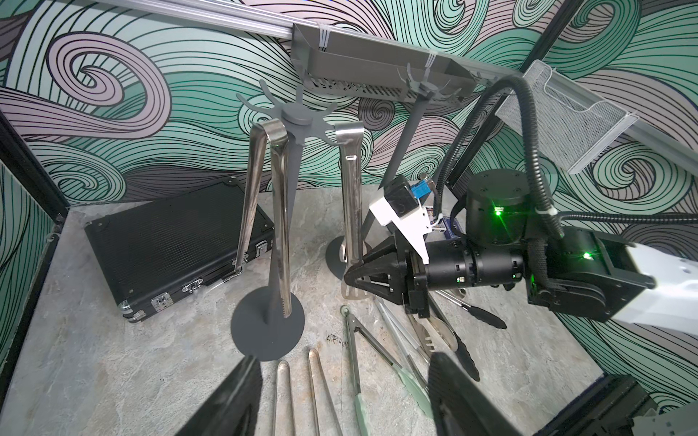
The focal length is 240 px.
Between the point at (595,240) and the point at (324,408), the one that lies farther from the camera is the point at (324,408).
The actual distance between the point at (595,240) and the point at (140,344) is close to 640mm.
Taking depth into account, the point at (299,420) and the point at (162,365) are 244mm apart.
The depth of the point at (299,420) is 405mm.
